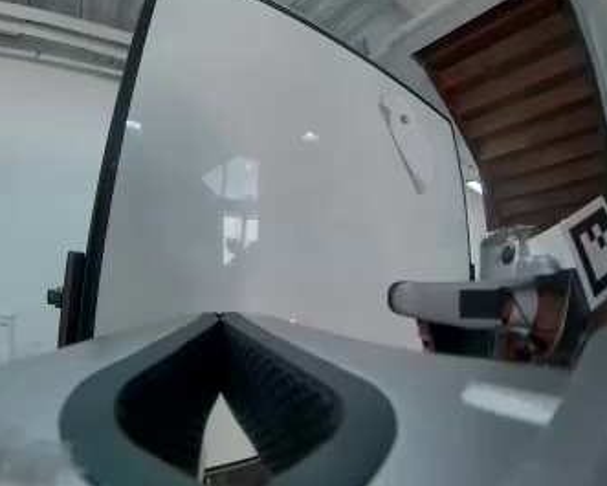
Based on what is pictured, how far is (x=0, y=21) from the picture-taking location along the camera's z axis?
0.644m

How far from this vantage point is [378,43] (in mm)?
1773

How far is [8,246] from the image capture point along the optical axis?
1134 millimetres

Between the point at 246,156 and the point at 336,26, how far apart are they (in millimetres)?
1963

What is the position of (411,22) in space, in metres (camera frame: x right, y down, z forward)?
(0.814, -1.328, 1.490)

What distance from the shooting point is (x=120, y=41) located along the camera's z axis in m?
1.170

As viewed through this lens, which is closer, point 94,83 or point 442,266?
point 442,266

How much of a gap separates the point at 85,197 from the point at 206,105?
1737mm

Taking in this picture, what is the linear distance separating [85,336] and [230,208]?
0.842ft

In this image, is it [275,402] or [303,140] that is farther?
[303,140]

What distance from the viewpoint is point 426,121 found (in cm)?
91.9

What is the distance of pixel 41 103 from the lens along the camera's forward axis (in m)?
1.170

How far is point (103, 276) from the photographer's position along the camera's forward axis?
272mm

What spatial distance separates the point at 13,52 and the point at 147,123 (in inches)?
85.81

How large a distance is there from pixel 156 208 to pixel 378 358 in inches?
12.53

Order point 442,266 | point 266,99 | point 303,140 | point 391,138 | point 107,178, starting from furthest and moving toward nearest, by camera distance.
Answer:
point 442,266 > point 391,138 > point 303,140 > point 266,99 > point 107,178

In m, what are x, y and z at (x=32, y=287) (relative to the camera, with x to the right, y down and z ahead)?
(-1.666, 0.415, 1.261)

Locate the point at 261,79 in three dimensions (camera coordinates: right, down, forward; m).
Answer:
(-0.061, -0.289, 0.438)

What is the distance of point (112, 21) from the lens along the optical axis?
126.8 cm

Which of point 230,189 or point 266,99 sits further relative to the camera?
point 266,99

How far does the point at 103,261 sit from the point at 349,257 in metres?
0.438

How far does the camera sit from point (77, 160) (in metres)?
1.420

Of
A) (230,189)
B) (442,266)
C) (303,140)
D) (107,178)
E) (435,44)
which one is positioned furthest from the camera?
(435,44)
